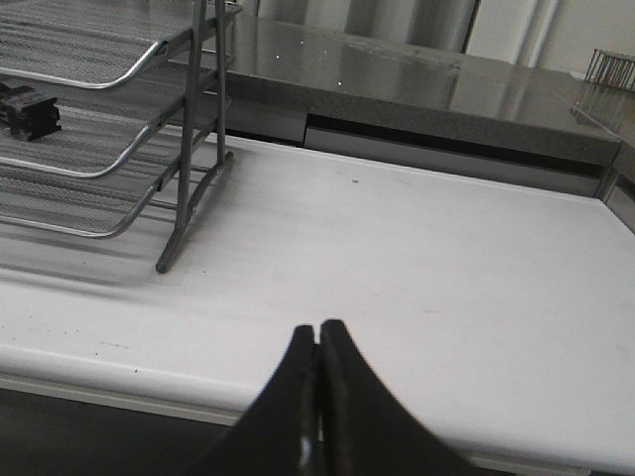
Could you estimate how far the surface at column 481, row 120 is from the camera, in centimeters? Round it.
approximately 69 centimeters
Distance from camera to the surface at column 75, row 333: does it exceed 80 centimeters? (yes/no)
no
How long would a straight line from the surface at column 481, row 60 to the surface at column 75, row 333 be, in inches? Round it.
approximately 43 inches
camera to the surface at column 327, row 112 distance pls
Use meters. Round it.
approximately 0.71 meters
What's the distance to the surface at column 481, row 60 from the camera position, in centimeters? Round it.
approximately 116 centimeters
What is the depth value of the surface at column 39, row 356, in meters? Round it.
approximately 0.34 meters
